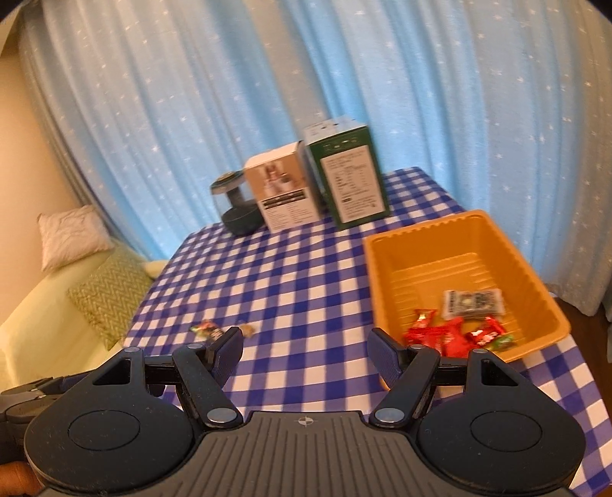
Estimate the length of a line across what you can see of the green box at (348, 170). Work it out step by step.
Actual size ≈ 12.4 cm
Opposite edges: (318, 180), (377, 161)
Size in pixels = √((377 - 318)² + (180 - 161)²) = 62 px
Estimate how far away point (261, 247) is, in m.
0.692
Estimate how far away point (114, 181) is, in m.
1.225
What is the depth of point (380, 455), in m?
0.044
